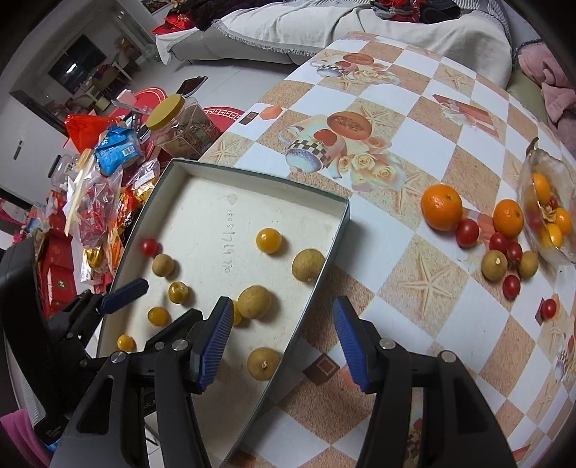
Prompt: Guess how far the spot at (383, 361) is from the lens.
Response: It's about 7cm away.

Prompt: What distance is there between the spot at (383, 361) and the spot at (352, 270)?
Response: Around 11cm.

Prompt: the spot at (223, 69) further from lens than the spot at (459, 342)
Write 1 for yes and 0 for no.
Response: 1

Prompt: Check the photo: how much farther is the spot at (180, 126) than the spot at (352, 270)?
Response: 23cm behind.

Prompt: How far away from the viewer does the spot at (112, 293) sit?
Response: About 16cm.

Prompt: i need the depth for the spot at (198, 253)
Response: Maybe 21cm.

Prompt: Estimate how far the spot at (198, 253) lies from the spot at (459, 342) in the physical scene.
Response: Just about 26cm.

